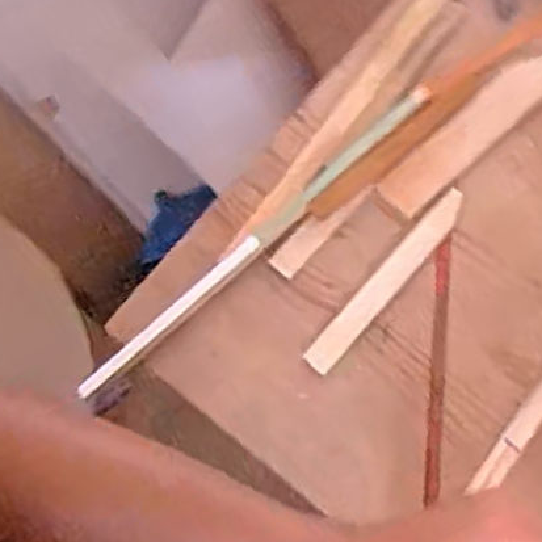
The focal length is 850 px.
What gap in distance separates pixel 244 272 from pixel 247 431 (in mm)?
144

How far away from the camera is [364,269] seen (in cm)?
80.5

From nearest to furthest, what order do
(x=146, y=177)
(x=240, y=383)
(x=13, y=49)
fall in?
(x=240, y=383) < (x=13, y=49) < (x=146, y=177)

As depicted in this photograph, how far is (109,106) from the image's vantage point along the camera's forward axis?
1585 mm

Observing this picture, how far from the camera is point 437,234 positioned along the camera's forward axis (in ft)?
2.645

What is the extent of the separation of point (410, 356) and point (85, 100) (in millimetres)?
1006

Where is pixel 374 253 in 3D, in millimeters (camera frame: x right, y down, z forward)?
(98, -16, 806)

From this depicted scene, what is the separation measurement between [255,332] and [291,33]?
0.872m

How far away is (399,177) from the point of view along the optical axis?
2.695ft

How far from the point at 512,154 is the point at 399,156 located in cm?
11.2

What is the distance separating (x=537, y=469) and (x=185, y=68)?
1.071m

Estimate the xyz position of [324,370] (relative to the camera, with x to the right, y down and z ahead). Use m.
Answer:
(0.049, 0.090, 0.784)

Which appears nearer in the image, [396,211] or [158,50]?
[396,211]

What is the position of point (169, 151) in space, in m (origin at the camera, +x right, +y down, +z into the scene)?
(-0.194, -0.231, 1.653)

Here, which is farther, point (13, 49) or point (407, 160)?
point (13, 49)

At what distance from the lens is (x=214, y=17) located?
59.06 inches

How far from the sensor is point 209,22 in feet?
4.941

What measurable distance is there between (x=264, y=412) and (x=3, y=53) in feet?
3.274

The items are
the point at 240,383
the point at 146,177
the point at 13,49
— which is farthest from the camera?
the point at 146,177

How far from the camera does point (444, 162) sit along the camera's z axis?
82.4cm

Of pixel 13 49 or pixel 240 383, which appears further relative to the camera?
pixel 13 49

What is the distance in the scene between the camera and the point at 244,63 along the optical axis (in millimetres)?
1575

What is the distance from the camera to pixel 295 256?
2.668 ft
